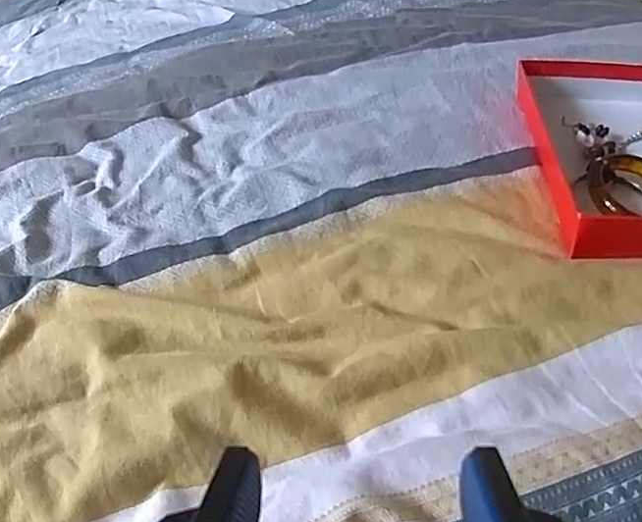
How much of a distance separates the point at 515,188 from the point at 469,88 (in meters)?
0.146

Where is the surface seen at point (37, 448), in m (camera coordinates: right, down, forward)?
(-0.152, 0.096, 0.284)

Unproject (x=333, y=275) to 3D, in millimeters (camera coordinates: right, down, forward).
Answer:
(7, 9, 366)

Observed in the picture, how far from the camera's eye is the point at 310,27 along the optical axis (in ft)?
2.208

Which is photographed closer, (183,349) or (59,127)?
(183,349)

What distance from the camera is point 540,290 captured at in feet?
1.104

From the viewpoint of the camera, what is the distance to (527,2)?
0.707 meters

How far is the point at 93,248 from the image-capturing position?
1.351 ft

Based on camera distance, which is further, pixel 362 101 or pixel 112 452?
pixel 362 101

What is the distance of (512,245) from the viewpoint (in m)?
0.372

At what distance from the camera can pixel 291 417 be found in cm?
29.1

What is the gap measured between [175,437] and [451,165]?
0.916 feet

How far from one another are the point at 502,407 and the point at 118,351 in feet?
0.697

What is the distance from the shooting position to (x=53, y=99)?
2.033ft

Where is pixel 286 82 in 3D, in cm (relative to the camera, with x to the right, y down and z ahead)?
(-3.4, -17.0, 55.8)

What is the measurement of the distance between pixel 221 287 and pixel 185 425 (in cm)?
10.8

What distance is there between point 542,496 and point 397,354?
0.109 m

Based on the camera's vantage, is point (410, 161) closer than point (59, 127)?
Yes

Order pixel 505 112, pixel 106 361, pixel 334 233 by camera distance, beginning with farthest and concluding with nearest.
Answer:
pixel 505 112 → pixel 334 233 → pixel 106 361

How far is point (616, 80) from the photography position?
47.8cm

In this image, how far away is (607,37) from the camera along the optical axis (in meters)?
0.600

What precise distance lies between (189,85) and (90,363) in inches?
13.83

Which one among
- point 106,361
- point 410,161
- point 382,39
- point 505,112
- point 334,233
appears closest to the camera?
point 106,361
